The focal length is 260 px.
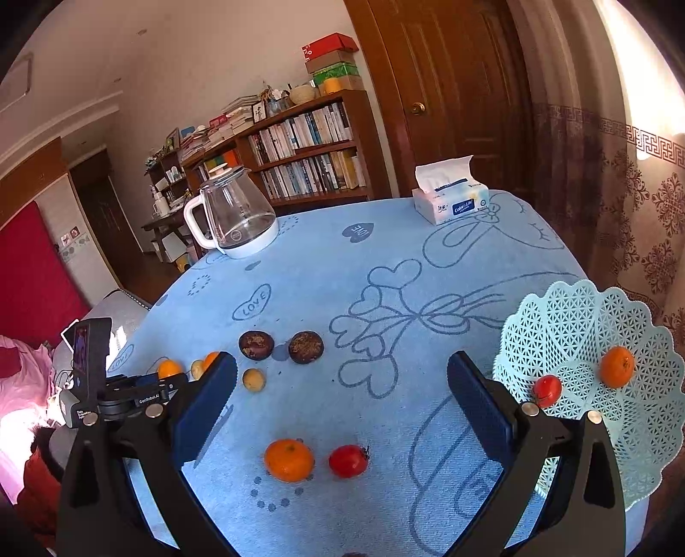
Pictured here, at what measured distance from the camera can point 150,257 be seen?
374.9cm

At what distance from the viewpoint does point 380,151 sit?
50.70 inches

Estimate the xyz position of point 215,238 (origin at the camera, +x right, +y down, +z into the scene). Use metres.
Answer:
(-0.292, -0.100, 0.563)

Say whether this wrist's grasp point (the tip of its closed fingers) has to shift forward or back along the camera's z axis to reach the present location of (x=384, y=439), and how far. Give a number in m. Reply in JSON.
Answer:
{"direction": "forward", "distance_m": 0.056}

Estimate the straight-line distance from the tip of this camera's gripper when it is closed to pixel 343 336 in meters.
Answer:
0.168

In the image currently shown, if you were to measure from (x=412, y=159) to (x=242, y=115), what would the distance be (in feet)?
3.364

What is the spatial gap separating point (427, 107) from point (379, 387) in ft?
4.338

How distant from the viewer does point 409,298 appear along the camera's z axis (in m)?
0.311

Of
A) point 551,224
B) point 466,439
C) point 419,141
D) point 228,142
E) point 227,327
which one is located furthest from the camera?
point 228,142

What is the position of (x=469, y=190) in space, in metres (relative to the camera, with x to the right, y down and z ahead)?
(0.230, -0.160, 0.409)

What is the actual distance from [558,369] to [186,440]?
0.275 meters

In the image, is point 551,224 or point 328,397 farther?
point 551,224

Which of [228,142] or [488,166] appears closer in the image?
[488,166]

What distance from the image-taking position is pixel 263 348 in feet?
0.958

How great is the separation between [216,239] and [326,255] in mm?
290

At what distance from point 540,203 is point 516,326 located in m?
1.031

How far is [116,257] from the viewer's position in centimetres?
370.0

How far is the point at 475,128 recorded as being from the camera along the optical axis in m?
0.997

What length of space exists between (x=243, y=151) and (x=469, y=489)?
181.8 cm

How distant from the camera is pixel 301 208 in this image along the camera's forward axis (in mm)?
1640

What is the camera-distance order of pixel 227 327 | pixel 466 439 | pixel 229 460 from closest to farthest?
pixel 466 439 < pixel 229 460 < pixel 227 327

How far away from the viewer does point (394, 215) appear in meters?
0.506

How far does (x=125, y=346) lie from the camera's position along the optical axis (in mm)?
386

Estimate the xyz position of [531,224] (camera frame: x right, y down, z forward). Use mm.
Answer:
(326, -95, 353)

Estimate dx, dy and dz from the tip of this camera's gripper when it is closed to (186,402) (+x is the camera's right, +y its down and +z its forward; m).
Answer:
(-0.052, 0.005, -0.059)

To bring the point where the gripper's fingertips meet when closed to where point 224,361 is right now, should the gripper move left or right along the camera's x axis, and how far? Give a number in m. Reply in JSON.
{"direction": "left", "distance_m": 0.049}

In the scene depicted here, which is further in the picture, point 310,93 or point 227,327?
point 310,93
